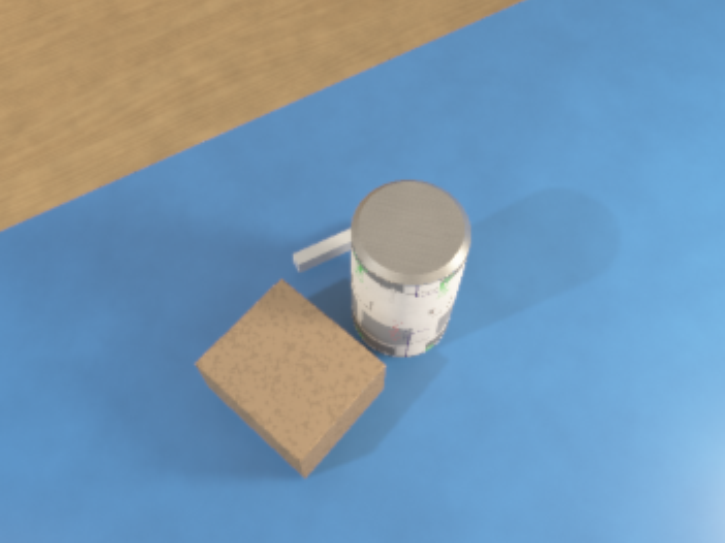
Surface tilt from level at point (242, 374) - 0°
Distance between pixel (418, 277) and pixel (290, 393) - 11 cm
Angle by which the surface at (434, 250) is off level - 0°
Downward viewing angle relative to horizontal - 64°
